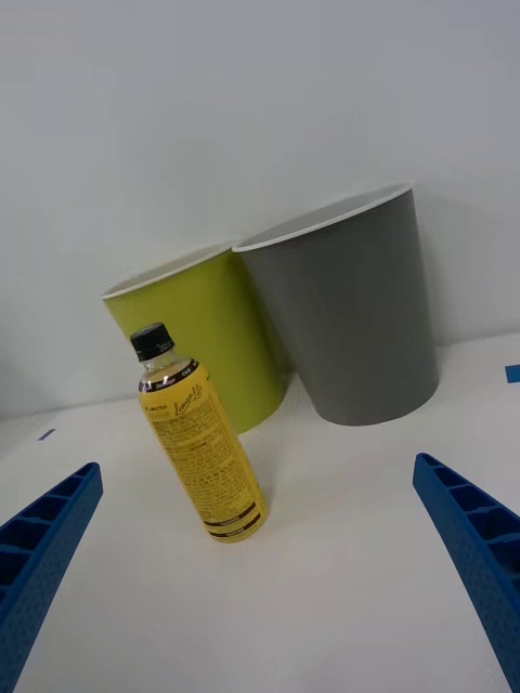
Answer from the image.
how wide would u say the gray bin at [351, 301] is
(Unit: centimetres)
I'd put it at 16.1 centimetres.

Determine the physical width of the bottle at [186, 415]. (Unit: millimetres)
Around 59 millimetres, I'd say.

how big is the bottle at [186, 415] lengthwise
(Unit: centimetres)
20.9 centimetres or so.

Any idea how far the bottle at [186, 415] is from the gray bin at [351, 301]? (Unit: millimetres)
About 191 millimetres.

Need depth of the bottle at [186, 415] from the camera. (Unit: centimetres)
The camera is 34.0 centimetres from the bottle at [186, 415].

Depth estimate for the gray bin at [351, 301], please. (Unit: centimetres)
Estimated at 41.1 centimetres.

